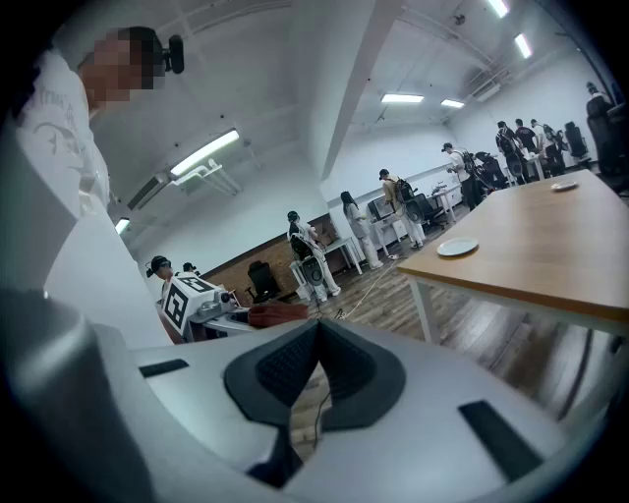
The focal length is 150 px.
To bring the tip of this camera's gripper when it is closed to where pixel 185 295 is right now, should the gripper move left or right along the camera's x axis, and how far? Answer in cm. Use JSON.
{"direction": "left", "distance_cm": 17.4}

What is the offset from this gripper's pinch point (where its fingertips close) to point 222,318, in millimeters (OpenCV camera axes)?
(-125, 46, 65)

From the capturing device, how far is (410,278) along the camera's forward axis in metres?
0.514

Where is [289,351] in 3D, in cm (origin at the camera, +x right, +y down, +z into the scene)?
(-1.7, 6.0, 7.4)

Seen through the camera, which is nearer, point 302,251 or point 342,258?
point 302,251

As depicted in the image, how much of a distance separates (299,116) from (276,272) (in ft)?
9.432

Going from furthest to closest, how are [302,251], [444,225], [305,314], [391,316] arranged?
[444,225]
[302,251]
[391,316]
[305,314]

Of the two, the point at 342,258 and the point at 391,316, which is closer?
the point at 391,316

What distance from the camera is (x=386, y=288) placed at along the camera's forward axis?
5.950 ft

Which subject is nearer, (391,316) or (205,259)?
(391,316)

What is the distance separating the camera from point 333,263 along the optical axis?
9.869ft

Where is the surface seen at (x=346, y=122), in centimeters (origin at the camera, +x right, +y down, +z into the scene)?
(31.2, -139.6, 135.5)

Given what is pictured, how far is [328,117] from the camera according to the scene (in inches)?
53.52

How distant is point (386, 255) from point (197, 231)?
3.982 metres

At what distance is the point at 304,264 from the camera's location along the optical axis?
6.924 ft

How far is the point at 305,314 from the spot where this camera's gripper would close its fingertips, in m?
0.084

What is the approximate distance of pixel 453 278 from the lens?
12.97 inches

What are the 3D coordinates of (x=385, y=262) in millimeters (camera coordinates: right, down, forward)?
(1201, 282, 2508)

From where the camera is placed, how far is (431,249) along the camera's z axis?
551 mm

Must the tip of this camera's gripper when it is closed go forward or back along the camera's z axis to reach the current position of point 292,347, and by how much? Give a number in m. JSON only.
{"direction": "back", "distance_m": 0.030}

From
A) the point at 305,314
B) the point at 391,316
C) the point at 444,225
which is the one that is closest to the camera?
the point at 305,314

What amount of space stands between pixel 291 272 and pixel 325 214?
54.53 inches

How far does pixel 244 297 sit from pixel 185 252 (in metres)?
1.695

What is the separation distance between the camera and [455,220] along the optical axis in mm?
2574

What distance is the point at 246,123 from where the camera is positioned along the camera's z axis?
5.314 ft

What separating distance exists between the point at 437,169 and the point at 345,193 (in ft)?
10.350

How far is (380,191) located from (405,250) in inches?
54.98
